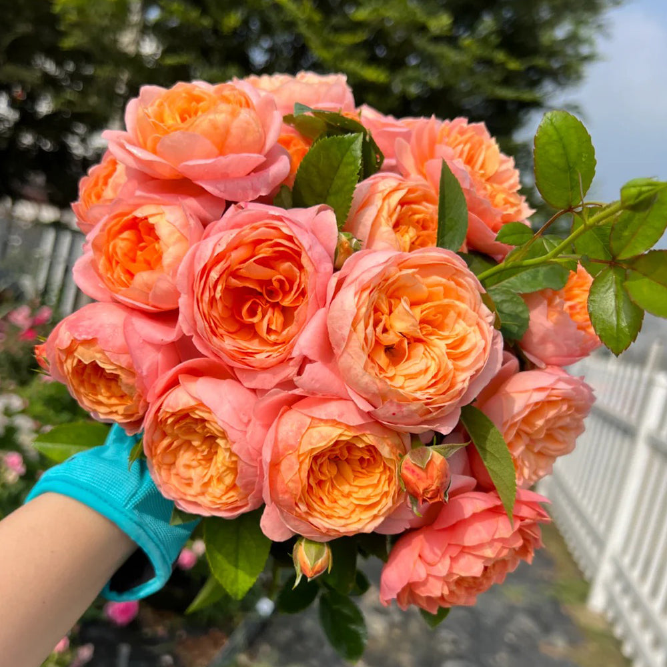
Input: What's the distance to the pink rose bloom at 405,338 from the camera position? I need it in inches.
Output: About 16.8 inches.
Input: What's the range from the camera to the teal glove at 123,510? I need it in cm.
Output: Estimated at 50.7 centimetres.
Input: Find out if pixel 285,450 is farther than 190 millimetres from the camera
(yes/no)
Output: yes
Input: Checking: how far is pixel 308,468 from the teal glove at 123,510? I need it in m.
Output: Estimated: 0.141 metres.
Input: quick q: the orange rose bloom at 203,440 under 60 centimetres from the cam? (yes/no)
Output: yes
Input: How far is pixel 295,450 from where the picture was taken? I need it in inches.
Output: The camera is 16.5 inches from pixel 295,450.
